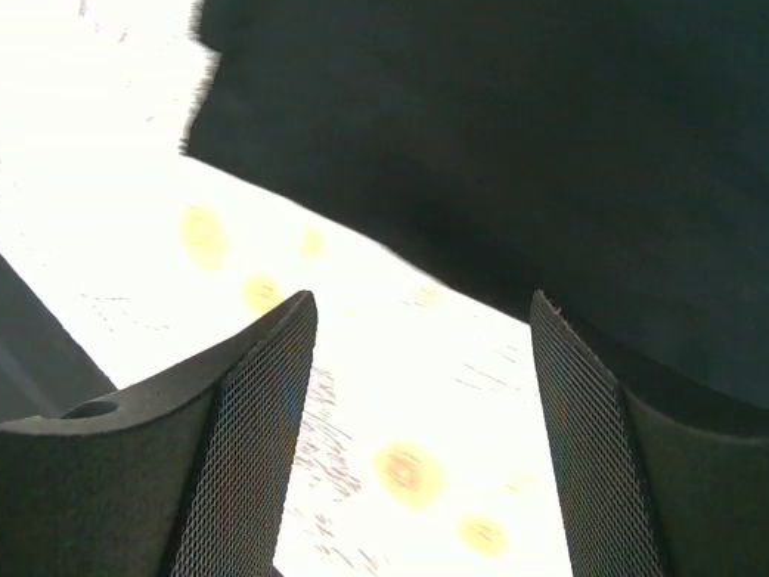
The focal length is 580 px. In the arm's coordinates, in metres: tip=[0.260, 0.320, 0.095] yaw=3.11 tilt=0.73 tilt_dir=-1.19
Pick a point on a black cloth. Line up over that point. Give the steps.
Black cloth: at (605, 89)
Where the gripper would land: (492, 237)
Offset right in the picture ≈ 0.038 m
Offset up in the picture ≈ 0.055 m
Picture right, in the arm's axes = (cos(yaw), sin(yaw)) = (cos(3.11), sin(3.11)) = (-1.000, 0.032)
Picture up, in the arm's axes = (-sin(yaw), cos(yaw)) = (-0.032, -1.000)
Move = offset right * picture right + offset up * picture up = 0.038 * (-1.000, 0.032) + 0.055 * (-0.032, -1.000) = (-0.040, -0.054) m
Target = tip + move = (0.260, 0.320) + (-0.040, -0.054) = (0.220, 0.266) m
Distance to move = sqrt((-0.040)^2 + (-0.054)^2) = 0.067 m
Lined up already (within 0.02 m)? 0.067 >= 0.02, so no
